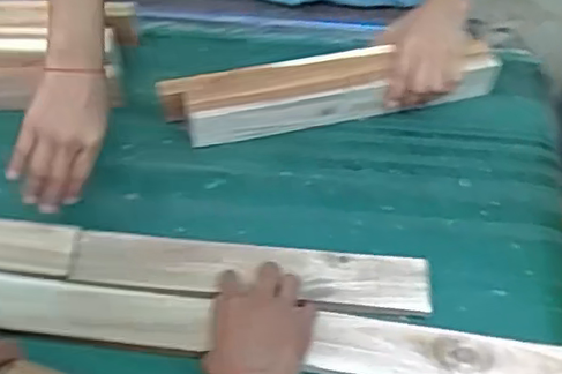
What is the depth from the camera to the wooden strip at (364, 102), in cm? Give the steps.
Edge pixels: (188, 134), (498, 72)
Actual size across the view ~ 36.5 cm
Size in the image = sqrt((498 - 188)**2 + (134 - 72)**2) = 316 px
Focal length ~ 730 px
Depth = focal length * actual size / size in the image = 730 * 36.5 / 316 = 84.3 cm
